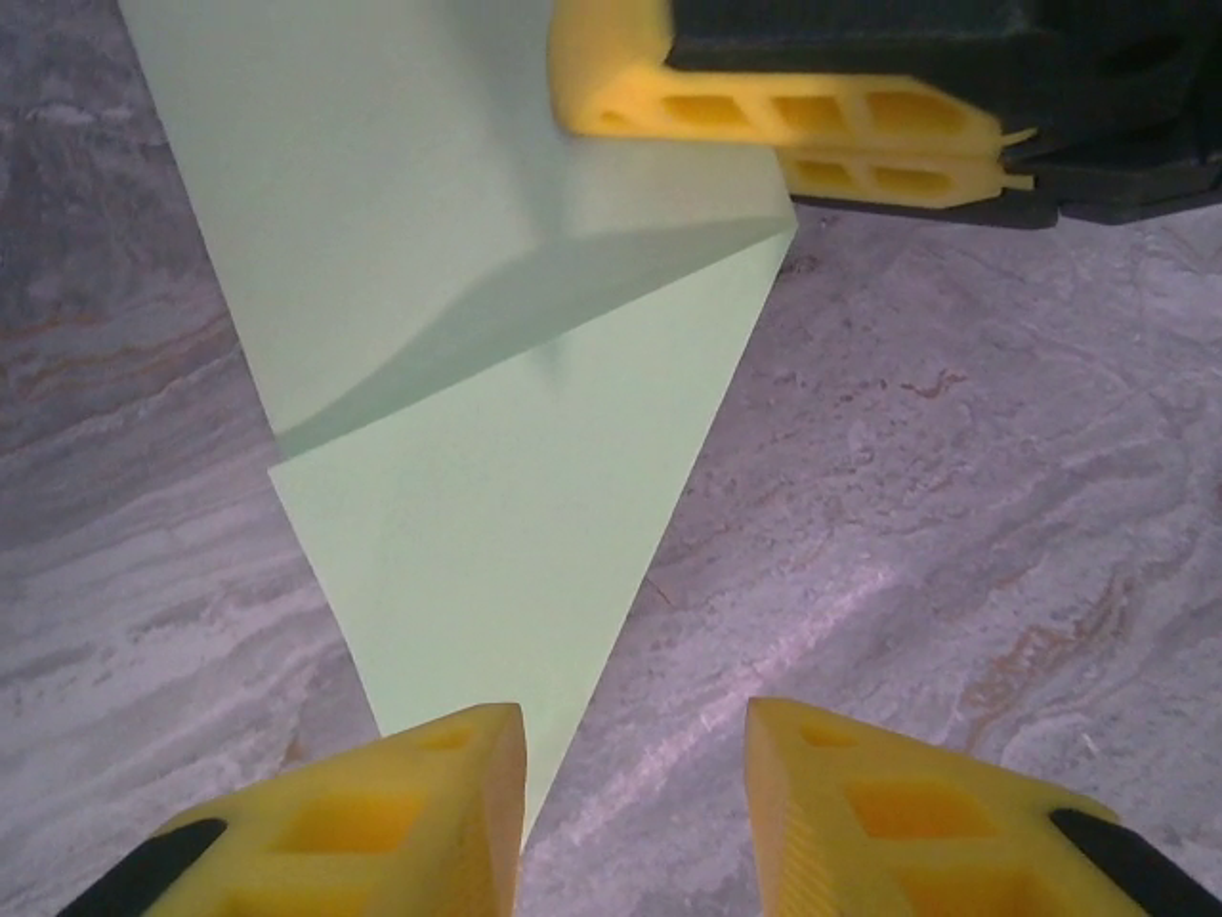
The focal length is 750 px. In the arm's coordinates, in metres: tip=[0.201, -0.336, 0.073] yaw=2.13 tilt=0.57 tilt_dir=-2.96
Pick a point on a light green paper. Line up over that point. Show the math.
Light green paper: at (497, 478)
Going straight down, the gripper lands at: (564, 660)
Error right in the picture ≈ -0.015 m
Error up in the picture ≈ 0.035 m
Picture right, in the arm's axes = (cos(yaw), sin(yaw)) = (cos(2.13), sin(2.13)) = (-0.531, 0.848)
Picture up, in the arm's axes = (-sin(yaw), cos(yaw)) = (-0.848, -0.531)
Move = error right × picture right + error up × picture up = -0.015 × (-0.531, 0.848) + 0.035 × (-0.848, -0.531) = (-0.022, -0.031) m
Goal = tip + move = (0.201, -0.336) + (-0.022, -0.031) = (0.179, -0.367) m
Distance to move = √((-0.022)² + (-0.031)²) = 0.038 m
Lined up before the move (within 0.02 m)? 0.038 ≥ 0.02, so no
